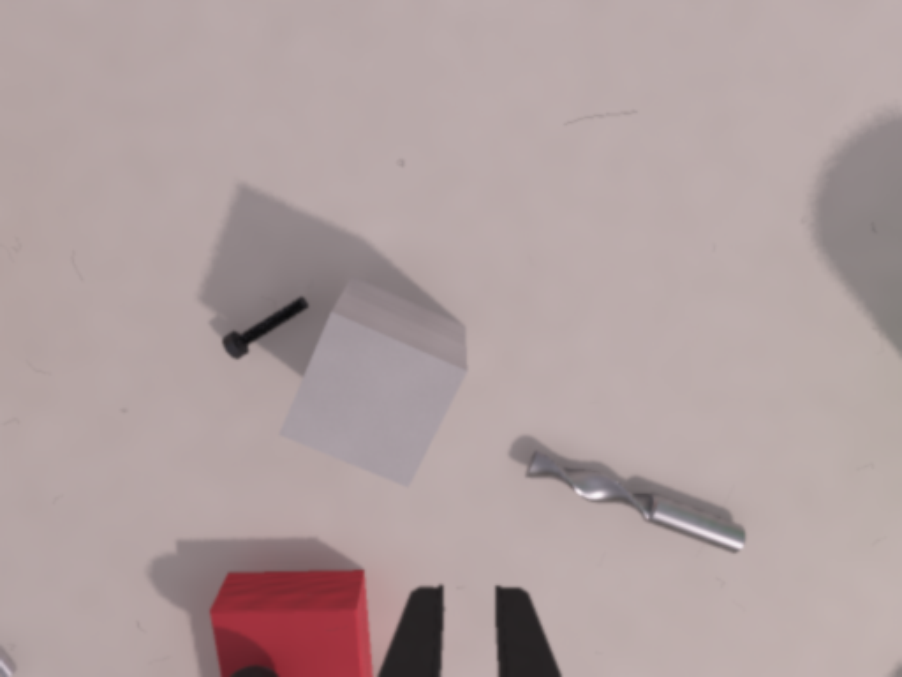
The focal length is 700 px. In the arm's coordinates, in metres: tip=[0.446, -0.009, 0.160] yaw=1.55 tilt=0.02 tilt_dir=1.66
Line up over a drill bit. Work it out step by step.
Drill bit: at (645, 503)
Going straight down, the gripper lands at: (461, 309)
Error right in the picture ≈ 0.070 m
Error up in the picture ≈ -0.075 m
Picture right, in the arm's axes = (cos(yaw), sin(yaw)) = (cos(1.55), sin(1.55)) = (0.021, 1.000)
Picture up, in the arm's axes = (-sin(yaw), cos(yaw)) = (-1.000, 0.021)
Move = error right × picture right + error up × picture up = 0.070 × (0.021, 1.000) + (-0.075) × (-1.000, 0.021) = (0.076, 0.068) m
Target = tip + move = (0.446, -0.009) + (0.076, 0.068) = (0.522, 0.059) m
Length of the move = √(0.076² + 0.068²) = 0.102 m
Already lined up (within 0.02 m)? 0.102 ≥ 0.02, so no
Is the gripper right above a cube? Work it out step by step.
Cube: at (377, 383)
Going straight down, the gripper lands at: (461, 309)
Error right in the picture ≈ -0.025 m
Error up in the picture ≈ -0.011 m
Picture right, in the arm's axes = (cos(yaw), sin(yaw)) = (cos(1.55), sin(1.55)) = (0.021, 1.000)
Picture up, in the arm's axes = (-sin(yaw), cos(yaw)) = (-1.000, 0.021)
Move = error right × picture right + error up × picture up = -0.025 × (0.021, 1.000) + (-0.011) × (-1.000, 0.021) = (0.010, -0.025) m
Target = tip + move = (0.446, -0.009) + (0.010, -0.025) = (0.456, -0.034) m
Length of the move = √(0.010² + (-0.025)²) = 0.027 m
Lined up (within 0.02 m)? 0.027 ≥ 0.02, so no
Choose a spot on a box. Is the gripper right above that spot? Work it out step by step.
Box: at (293, 623)
Going straight down, the gripper lands at: (461, 309)
Error right in the picture ≈ -0.064 m
Error up in the picture ≈ -0.115 m
Picture right, in the arm's axes = (cos(yaw), sin(yaw)) = (cos(1.55), sin(1.55)) = (0.021, 1.000)
Picture up, in the arm's axes = (-sin(yaw), cos(yaw)) = (-1.000, 0.021)
Move = error right × picture right + error up × picture up = -0.064 × (0.021, 1.000) + (-0.115) × (-1.000, 0.021) = (0.114, -0.066) m
Target = tip + move = (0.446, -0.009) + (0.114, -0.066) = (0.560, -0.075) m
Length of the move = √(0.114² + (-0.066)²) = 0.132 m
Lined up (within 0.02 m)? 0.132 ≥ 0.02, so no
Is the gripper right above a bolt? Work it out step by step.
Bolt: at (242, 341)
Going straight down, the gripper lands at: (461, 309)
Error right in the picture ≈ -0.077 m
Error up in the picture ≈ -0.009 m
Picture right, in the arm's axes = (cos(yaw), sin(yaw)) = (cos(1.55), sin(1.55)) = (0.021, 1.000)
Picture up, in the arm's axes = (-sin(yaw), cos(yaw)) = (-1.000, 0.021)
Move = error right × picture right + error up × picture up = -0.077 × (0.021, 1.000) + (-0.009) × (-1.000, 0.021) = (0.007, -0.077) m
Target = tip + move = (0.446, -0.009) + (0.007, -0.077) = (0.453, -0.086) m
Length of the move = √(0.007² + (-0.077)²) = 0.077 m
Lined up (within 0.02 m)? 0.077 ≥ 0.02, so no
